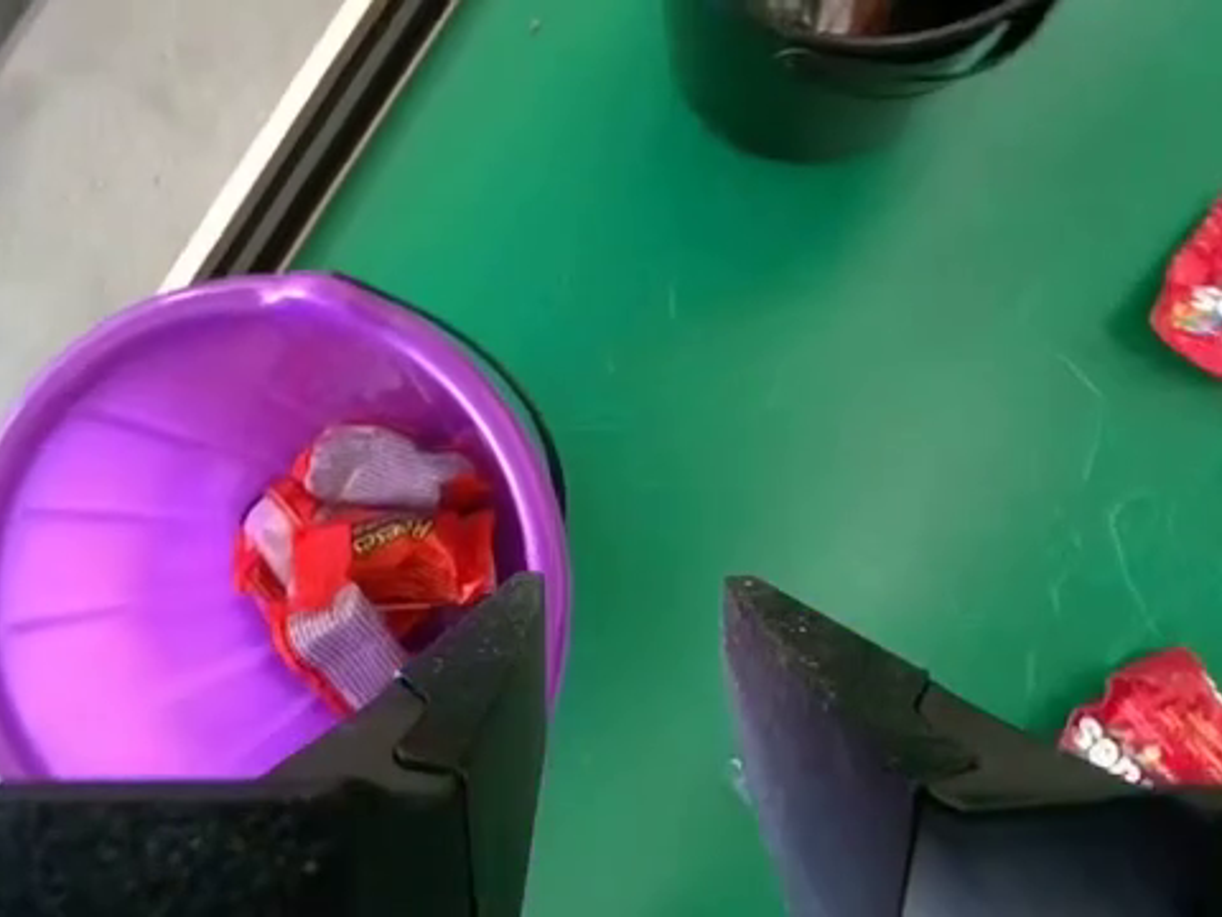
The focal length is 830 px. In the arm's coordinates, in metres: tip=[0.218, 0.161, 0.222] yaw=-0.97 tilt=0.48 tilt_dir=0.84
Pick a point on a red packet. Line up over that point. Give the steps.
Red packet: at (1162, 734)
Going straight down, the gripper lands at: (659, 579)
Offset right in the picture ≈ 0.183 m
Offset up in the picture ≈ -0.058 m
Picture right, in the arm's axes = (cos(yaw), sin(yaw)) = (cos(-0.97), sin(-0.97)) = (0.565, -0.825)
Picture up, in the arm's axes = (-sin(yaw), cos(yaw)) = (0.825, 0.565)
Move = offset right × picture right + offset up × picture up = 0.183 × (0.565, -0.825) + (-0.058) × (0.825, 0.565) = (0.056, -0.184) m
Goal = tip + move = (0.218, 0.161) + (0.056, -0.184) = (0.274, -0.023) m
Distance to move = √(0.056² + (-0.184)²) = 0.192 m
Lined up before the move (within 0.02 m)? 0.192 ≥ 0.02, so no
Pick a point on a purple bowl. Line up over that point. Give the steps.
Purple bowl: at (128, 683)
Going straight down, the gripper lands at: (659, 579)
Offset right in the picture ≈ -0.167 m
Offset up in the picture ≈ -0.030 m
Picture right, in the arm's axes = (cos(yaw), sin(yaw)) = (cos(-0.97), sin(-0.97)) = (0.565, -0.825)
Picture up, in the arm's axes = (-sin(yaw), cos(yaw)) = (0.825, 0.565)
Move = offset right × picture right + offset up × picture up = -0.167 × (0.565, -0.825) + (-0.030) × (0.825, 0.565) = (-0.119, 0.121) m
Goal = tip + move = (0.218, 0.161) + (-0.119, 0.121) = (0.099, 0.282) m
Distance to move = √((-0.119)² + 0.121²) = 0.170 m
Lined up before the move (within 0.02 m)? 0.170 ≥ 0.02, so no
